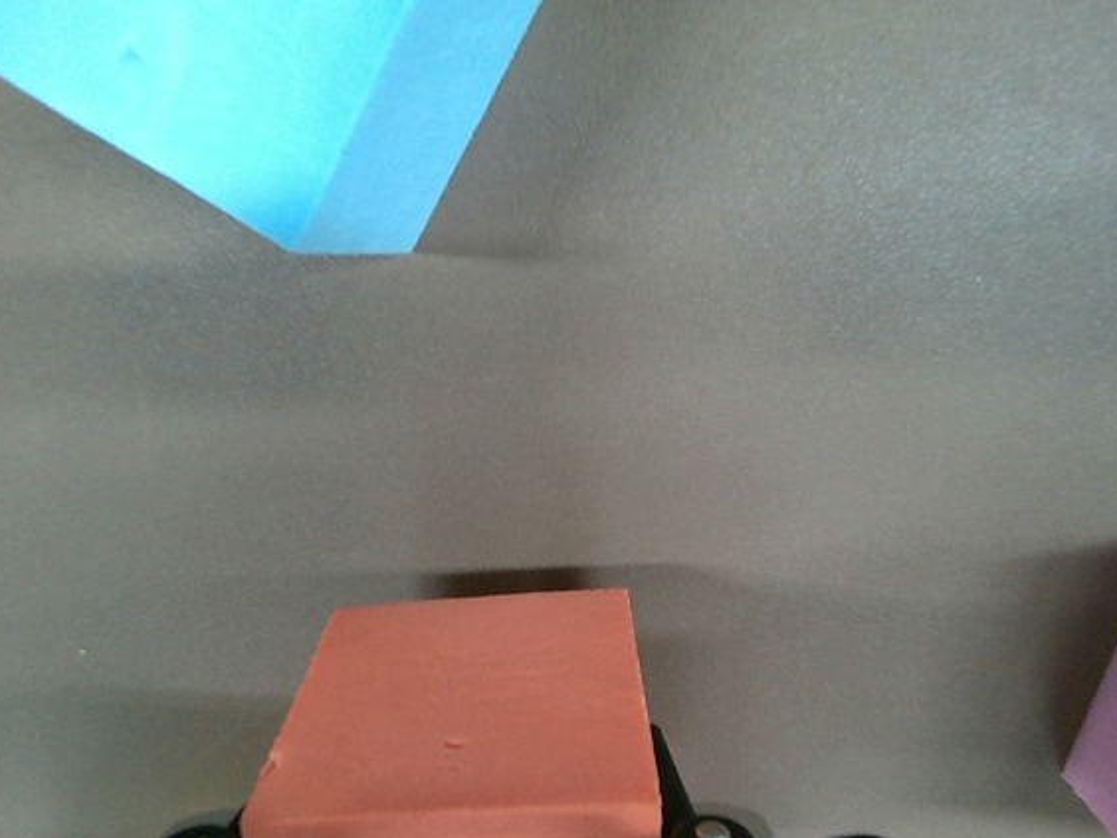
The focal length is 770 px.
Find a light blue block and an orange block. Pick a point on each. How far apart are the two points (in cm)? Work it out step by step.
Light blue block: pixel (317, 117), depth ≈ 10.2 cm
Orange block: pixel (454, 797), depth ≈ 10.6 cm
Offset across the image ≈ 9.4 cm
Depth offset = 10.6 - 10.2 = 0.4 cm
Distance = sqrt(offset across the image^2 + depth offset^2) = sqrt(9.4^2 + 0.4^2) = 9.4 cm
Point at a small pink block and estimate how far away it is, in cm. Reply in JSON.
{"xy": [1114, 763], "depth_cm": 16.1}
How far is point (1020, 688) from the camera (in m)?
0.172
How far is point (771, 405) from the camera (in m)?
0.163
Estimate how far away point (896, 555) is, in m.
0.168
